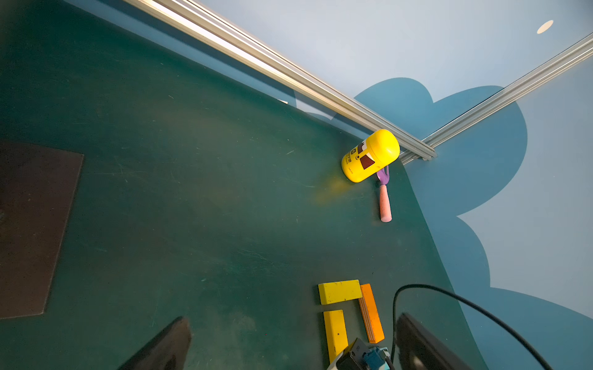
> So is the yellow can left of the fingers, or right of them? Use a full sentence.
With the gripper as reference, the yellow can sits to the right.
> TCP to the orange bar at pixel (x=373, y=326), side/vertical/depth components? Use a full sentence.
The three-part move needed to put the fingertips on the orange bar at pixel (x=373, y=326) is 13.4 cm right, 24.9 cm down and 15.4 cm forward.
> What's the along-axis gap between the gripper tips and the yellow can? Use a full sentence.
To be level with the yellow can, the gripper must still advance 35.0 cm.
